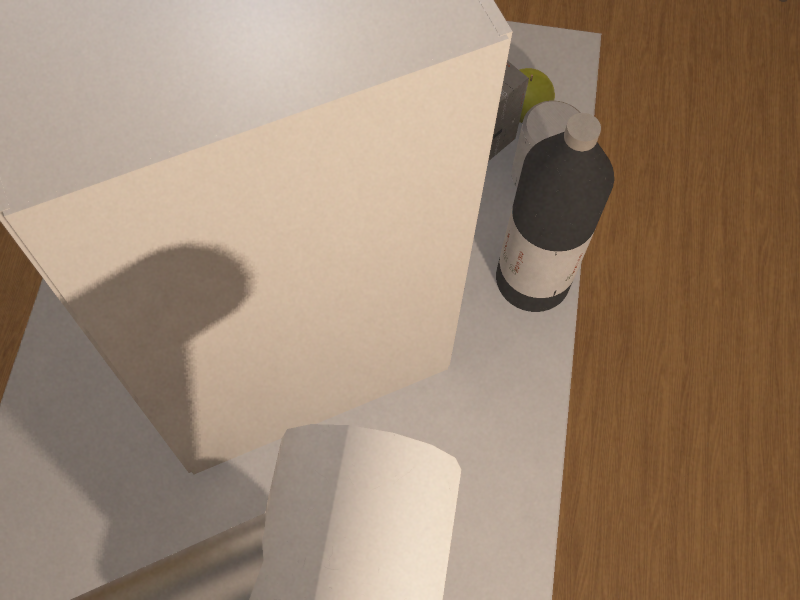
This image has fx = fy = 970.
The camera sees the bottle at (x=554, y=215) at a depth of 0.9 meters.
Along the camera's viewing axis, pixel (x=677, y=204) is 2.2 meters out.
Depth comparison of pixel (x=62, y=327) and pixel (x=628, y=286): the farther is pixel (x=628, y=286).
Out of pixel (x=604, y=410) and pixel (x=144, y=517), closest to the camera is pixel (x=144, y=517).
